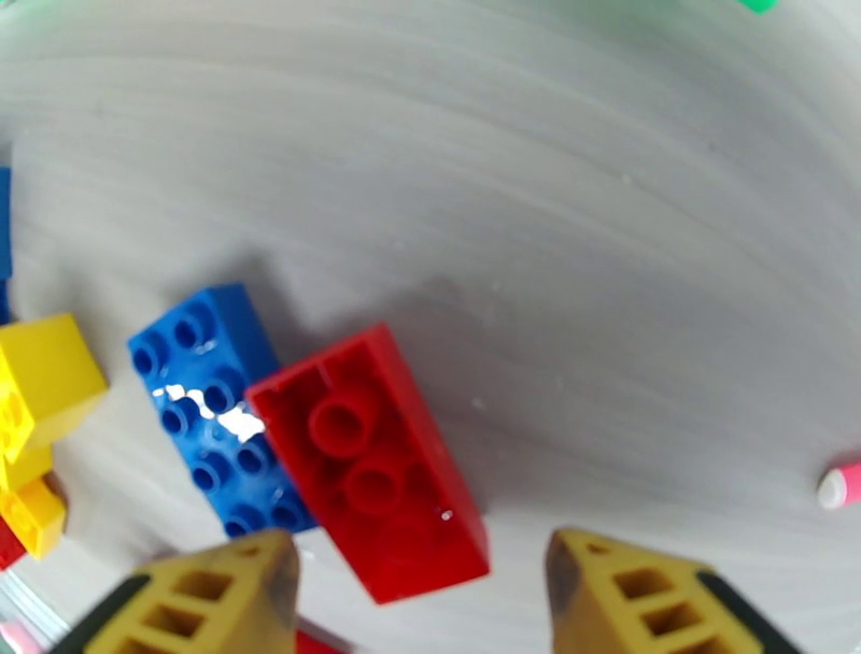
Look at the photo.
(1) If a card slides sideways across the lens and the yellow brick near (52, 382) is still visible after the blue brick near (198, 357) is hidden, which side did the card come from, right or left?
1. left
2. right
Solution: 2.
(2) Which way would a fan aimed from the red lego near (351, 430) at the yellow brick near (52, 382) push the air, left or right as seen by the camera?
1. left
2. right
Solution: 1.
(3) If someone meant to list the red lego near (351, 430) and the blue brick near (198, 357) from left to right but mistakenly went right to left, which would they name first, the blue brick near (198, 357) or the red lego near (351, 430)?
1. the red lego
2. the blue brick
Solution: 1.
